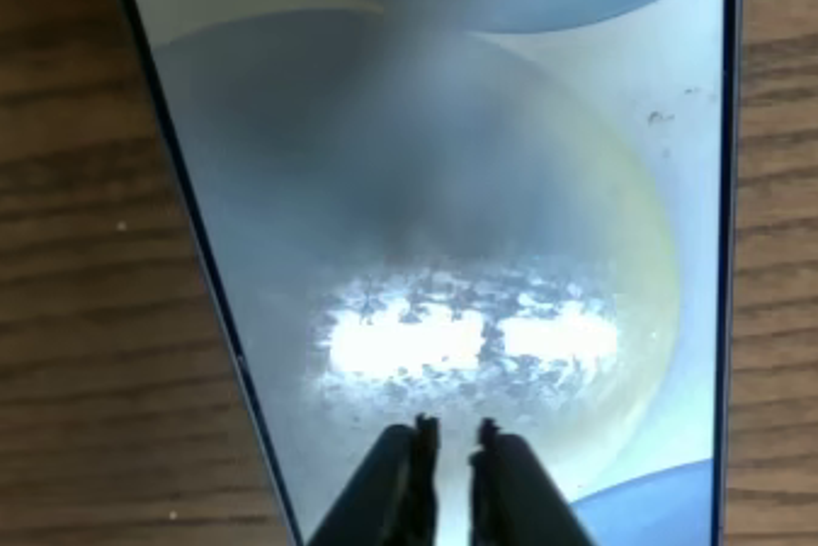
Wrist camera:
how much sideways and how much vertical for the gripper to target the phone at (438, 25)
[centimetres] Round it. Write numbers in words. left by zero centimetres / up by five centimetres
